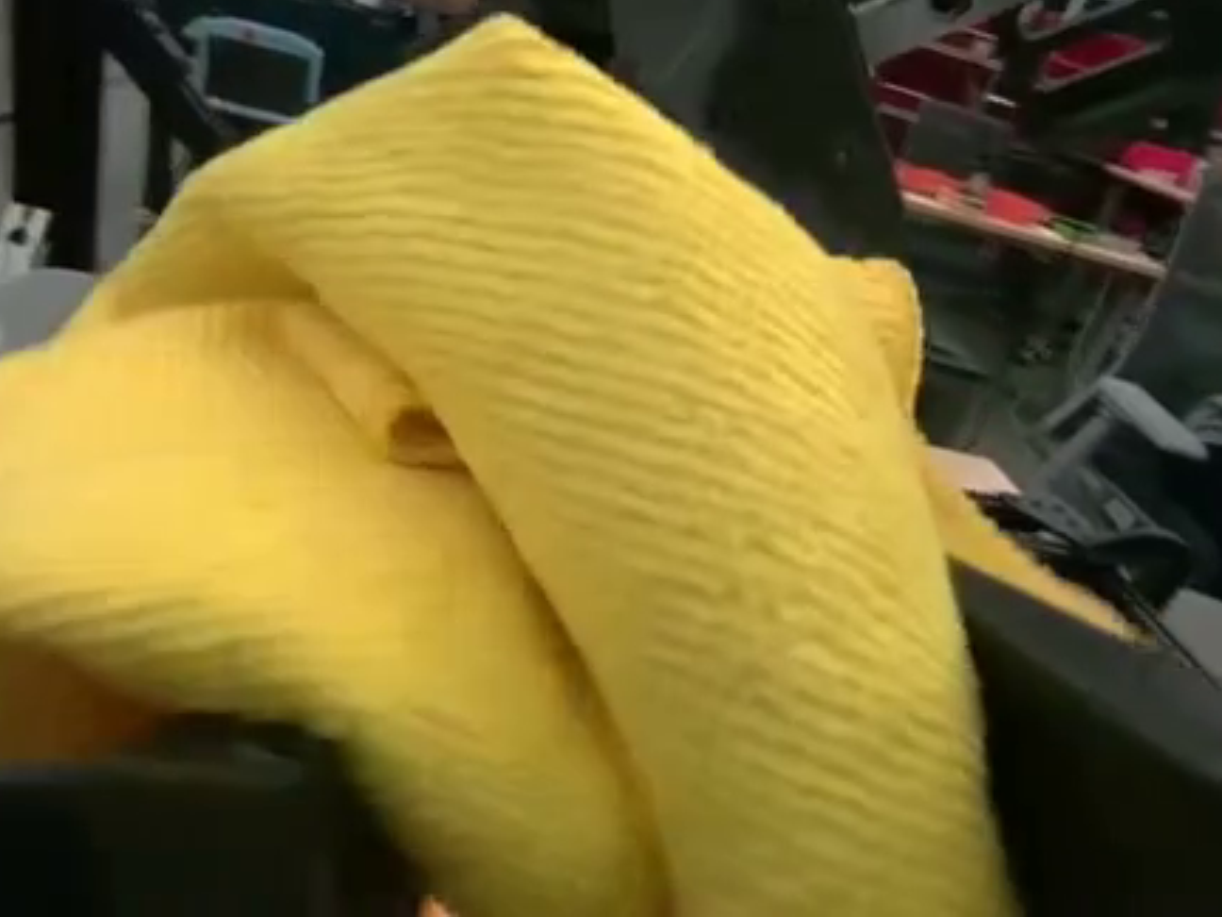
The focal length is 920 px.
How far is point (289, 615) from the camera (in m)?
0.064
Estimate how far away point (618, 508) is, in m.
0.067
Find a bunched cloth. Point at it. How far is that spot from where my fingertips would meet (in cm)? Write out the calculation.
Where the fingertips would meet: at (687, 568), depth ~ 10.9 cm
Bunched cloth: at (533, 465), depth ~ 6.9 cm
Ahead = object depth - fingertip depth = 6.9 - 10.9 = -4.0 cm
Right of the fingertips ~ -1.5 cm
Down from the fingertips ~ -1.4 cm
Straight-line distance = sqrt(ahead**2 + right**2 + down**2) = sqrt((-4.0)**2 + (-1.5)**2 + (-1.4)**2) = 4.5 cm
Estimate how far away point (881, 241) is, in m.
0.141
